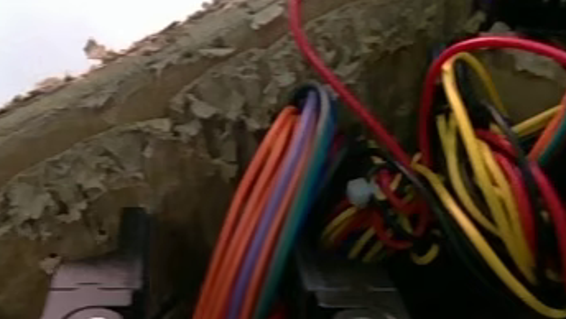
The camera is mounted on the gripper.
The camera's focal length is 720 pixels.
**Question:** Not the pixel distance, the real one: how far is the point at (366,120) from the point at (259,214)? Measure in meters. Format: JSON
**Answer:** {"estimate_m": 0.03}

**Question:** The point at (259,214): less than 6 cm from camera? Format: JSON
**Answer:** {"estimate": false}

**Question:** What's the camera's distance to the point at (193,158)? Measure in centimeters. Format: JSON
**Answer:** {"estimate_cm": 16}

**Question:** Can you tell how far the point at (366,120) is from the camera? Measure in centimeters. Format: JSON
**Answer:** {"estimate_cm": 15}

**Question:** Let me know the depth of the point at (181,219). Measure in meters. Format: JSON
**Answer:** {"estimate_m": 0.17}

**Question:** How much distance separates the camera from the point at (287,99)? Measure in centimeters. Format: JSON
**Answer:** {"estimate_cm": 16}

